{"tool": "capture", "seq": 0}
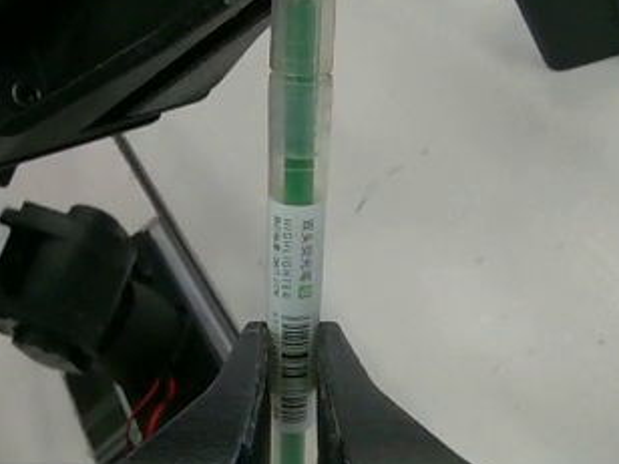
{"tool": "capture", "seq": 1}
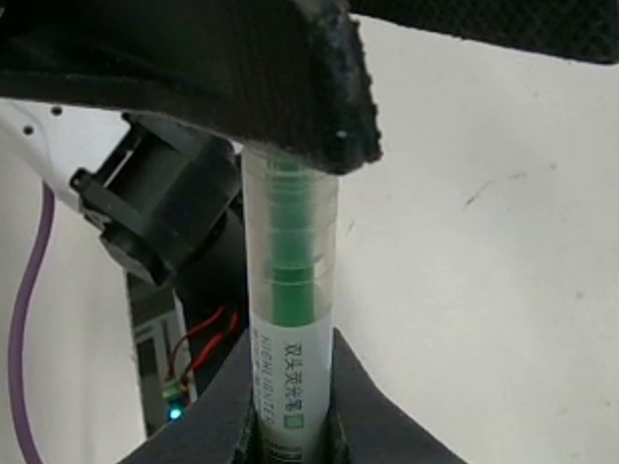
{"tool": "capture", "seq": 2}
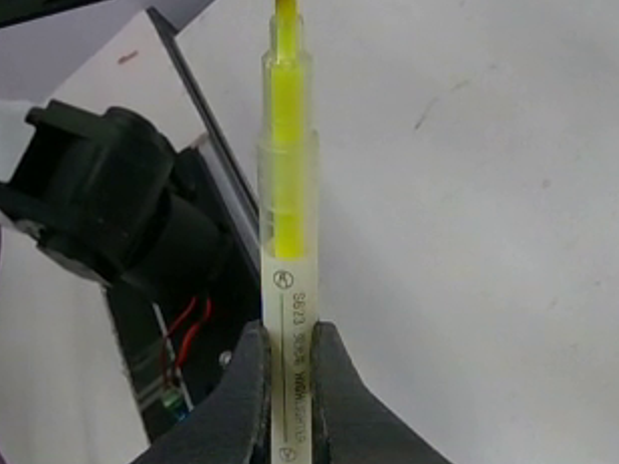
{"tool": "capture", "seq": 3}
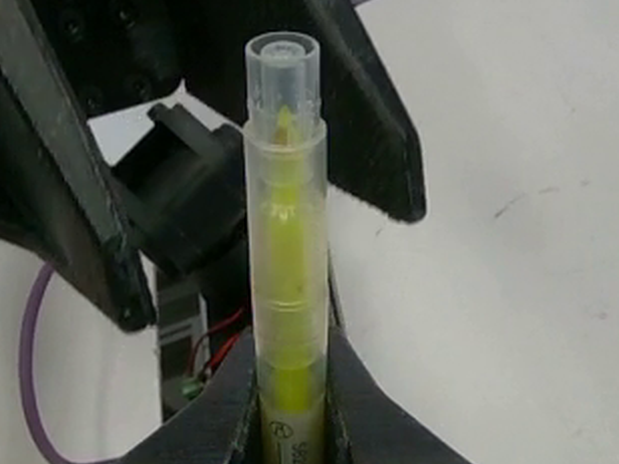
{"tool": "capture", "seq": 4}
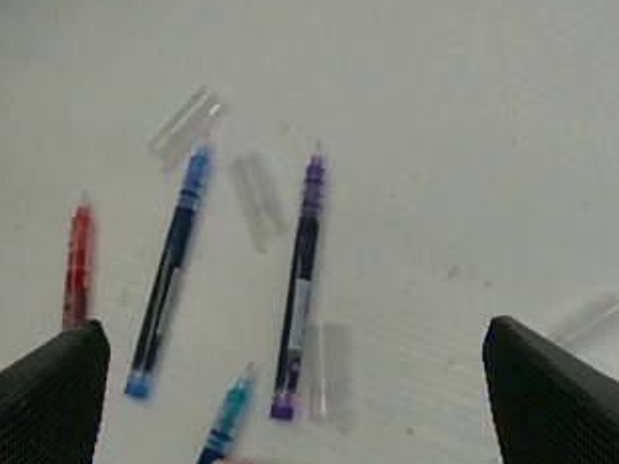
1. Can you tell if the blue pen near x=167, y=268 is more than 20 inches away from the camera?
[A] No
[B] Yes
A
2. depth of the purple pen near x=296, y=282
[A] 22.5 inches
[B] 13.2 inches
B
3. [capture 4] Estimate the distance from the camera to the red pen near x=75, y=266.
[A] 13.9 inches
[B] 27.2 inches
A
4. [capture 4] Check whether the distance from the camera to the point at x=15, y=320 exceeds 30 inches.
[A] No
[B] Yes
A
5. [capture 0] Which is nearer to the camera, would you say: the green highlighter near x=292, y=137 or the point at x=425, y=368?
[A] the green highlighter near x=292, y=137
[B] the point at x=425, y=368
A
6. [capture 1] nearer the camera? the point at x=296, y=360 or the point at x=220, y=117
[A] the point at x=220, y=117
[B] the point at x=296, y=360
A
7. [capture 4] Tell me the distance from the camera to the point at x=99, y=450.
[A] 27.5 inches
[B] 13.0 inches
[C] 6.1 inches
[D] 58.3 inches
B
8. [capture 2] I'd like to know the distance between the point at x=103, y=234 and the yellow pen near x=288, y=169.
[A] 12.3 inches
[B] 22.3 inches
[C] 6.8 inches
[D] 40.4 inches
A
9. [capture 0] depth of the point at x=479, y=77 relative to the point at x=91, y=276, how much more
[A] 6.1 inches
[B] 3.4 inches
B
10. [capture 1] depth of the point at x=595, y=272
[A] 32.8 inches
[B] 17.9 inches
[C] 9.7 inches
B
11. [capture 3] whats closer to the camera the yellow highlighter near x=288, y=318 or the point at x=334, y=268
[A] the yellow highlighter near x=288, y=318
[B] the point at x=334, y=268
A
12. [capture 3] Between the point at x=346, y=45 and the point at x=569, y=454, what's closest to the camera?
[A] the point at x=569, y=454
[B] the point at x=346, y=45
B
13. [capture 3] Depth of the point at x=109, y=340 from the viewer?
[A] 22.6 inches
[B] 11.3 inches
A
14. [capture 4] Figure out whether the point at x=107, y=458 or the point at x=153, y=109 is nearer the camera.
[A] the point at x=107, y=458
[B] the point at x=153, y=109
A
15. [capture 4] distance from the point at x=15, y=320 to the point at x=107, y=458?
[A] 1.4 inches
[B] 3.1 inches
B
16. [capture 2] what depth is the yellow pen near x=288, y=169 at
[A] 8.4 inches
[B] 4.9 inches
B
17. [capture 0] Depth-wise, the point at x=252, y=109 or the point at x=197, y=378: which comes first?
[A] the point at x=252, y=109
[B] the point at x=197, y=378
B
